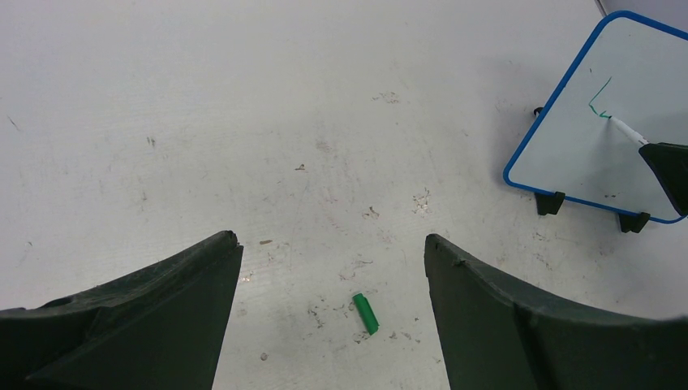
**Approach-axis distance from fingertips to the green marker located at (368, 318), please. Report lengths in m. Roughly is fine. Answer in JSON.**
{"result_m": 0.05}

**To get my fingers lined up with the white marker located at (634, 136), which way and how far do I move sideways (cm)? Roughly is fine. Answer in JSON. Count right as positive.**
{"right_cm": 34}

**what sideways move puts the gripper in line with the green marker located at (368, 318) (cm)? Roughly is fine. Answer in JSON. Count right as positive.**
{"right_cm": 3}

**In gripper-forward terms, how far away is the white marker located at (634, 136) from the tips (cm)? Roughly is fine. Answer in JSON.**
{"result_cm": 23}

